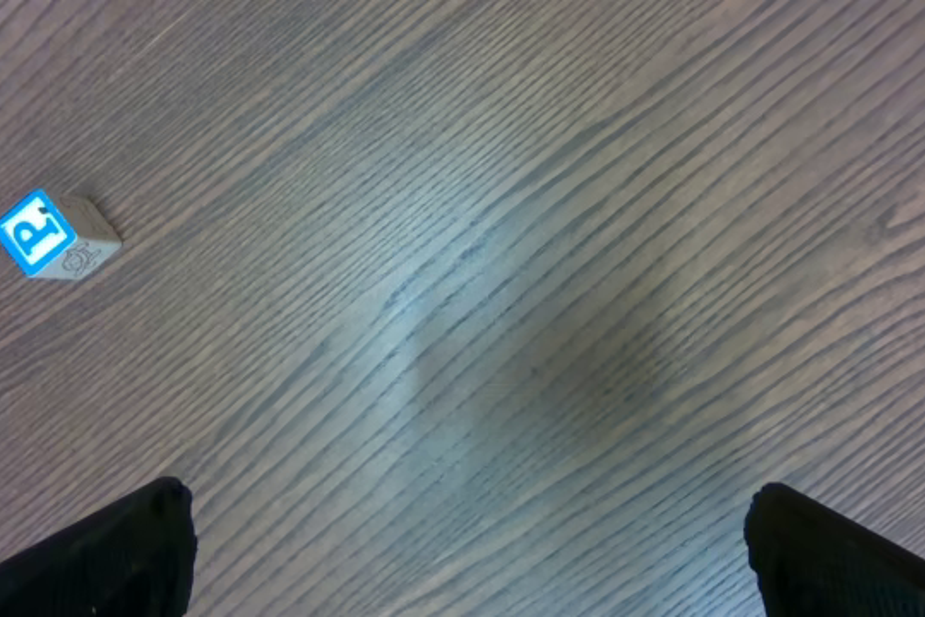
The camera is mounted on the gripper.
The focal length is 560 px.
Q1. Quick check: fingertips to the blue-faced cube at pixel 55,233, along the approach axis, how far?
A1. 167 mm.

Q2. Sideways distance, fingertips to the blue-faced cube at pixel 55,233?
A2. Left by 194 mm.

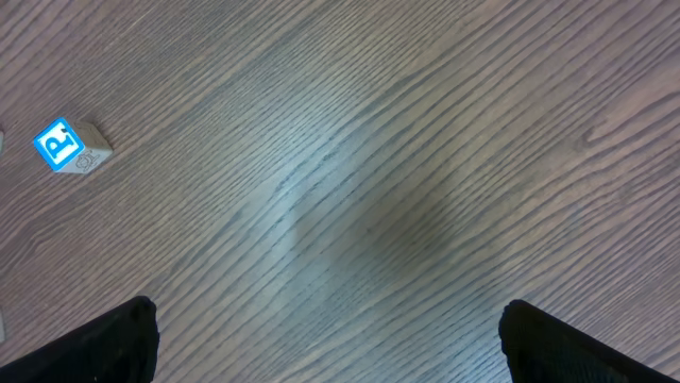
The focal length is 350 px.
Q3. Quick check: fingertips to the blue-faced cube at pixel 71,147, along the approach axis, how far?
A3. 166 mm.

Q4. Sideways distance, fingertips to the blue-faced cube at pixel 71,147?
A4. Left by 194 mm.

